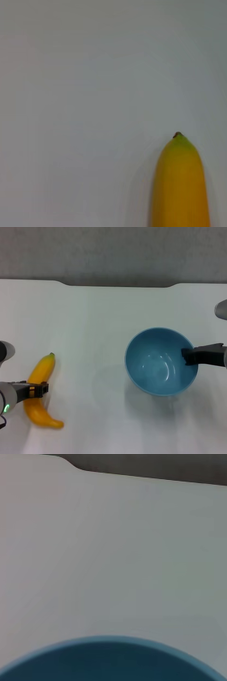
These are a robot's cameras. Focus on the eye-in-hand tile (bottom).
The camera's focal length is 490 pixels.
depth from camera for the surface at (203,459)
No need to be exact. -> 0.54 m
I'd like the distance from the camera to the surface at (40,530). No need to be exact. -> 0.48 m
What depth would a depth sensor at the camera report for the surface at (153,543)? No need to be exact. -> 0.44 m
What margin of depth does the surface at (126,507) have over the surface at (66,612)? No need to be exact. -> 0.09 m
What's the as-the-crow-flies distance from the surface at (44,632) to the surface at (23,588)? No need to be exact. -> 0.05 m
Depth estimate for the surface at (44,632), please. No need to be exact. -> 0.39 m
